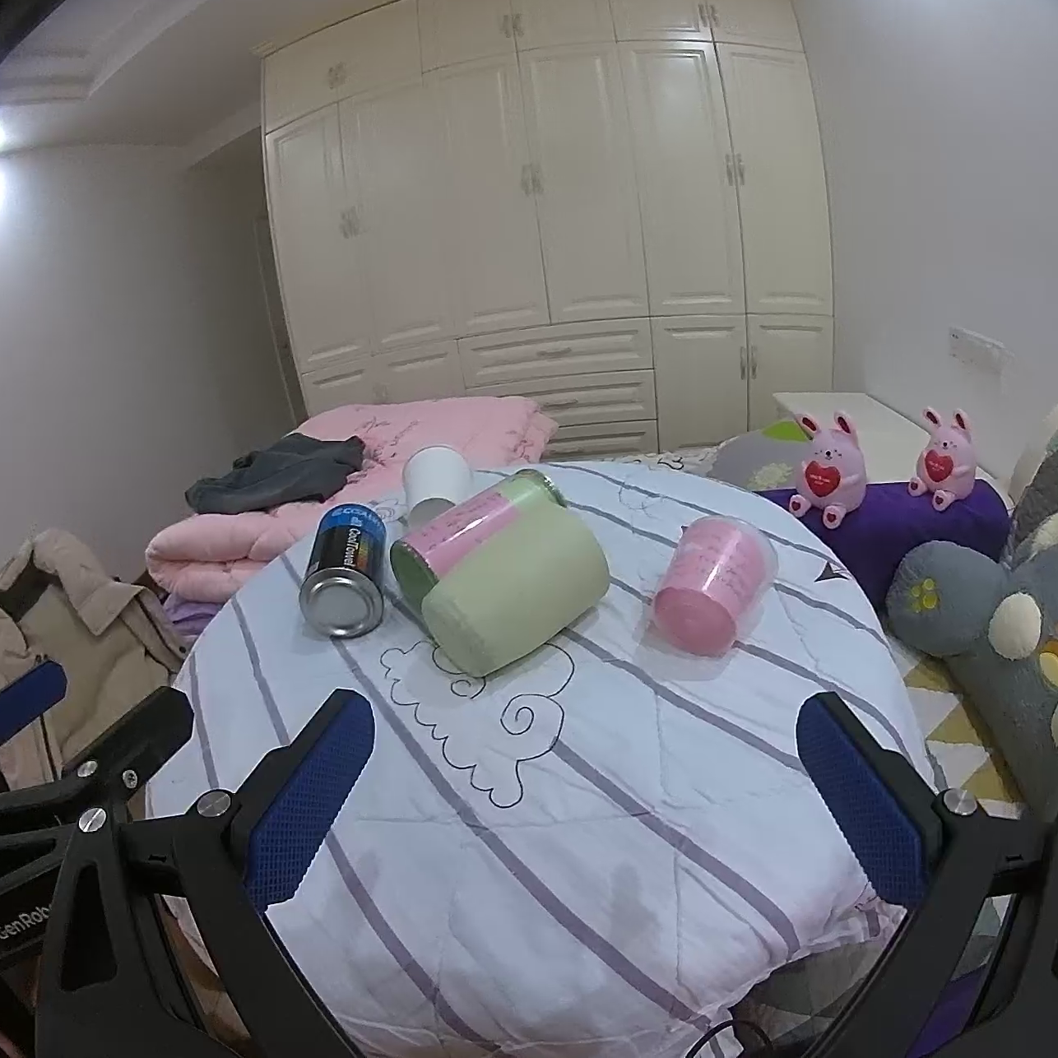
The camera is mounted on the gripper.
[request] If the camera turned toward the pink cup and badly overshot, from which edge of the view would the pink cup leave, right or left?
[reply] Left
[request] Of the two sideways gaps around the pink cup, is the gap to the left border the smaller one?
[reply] No
